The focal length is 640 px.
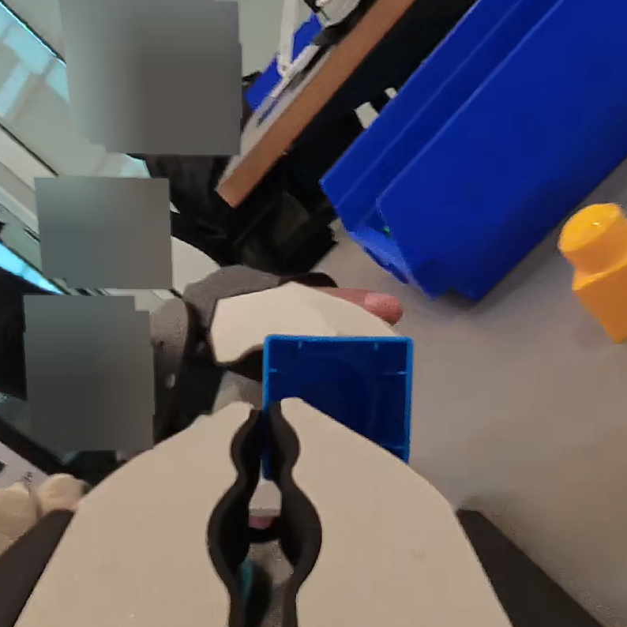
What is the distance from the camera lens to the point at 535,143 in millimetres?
426

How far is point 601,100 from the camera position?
16.85 inches

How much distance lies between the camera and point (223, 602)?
0.07 m

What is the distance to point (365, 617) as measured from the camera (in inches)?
2.82
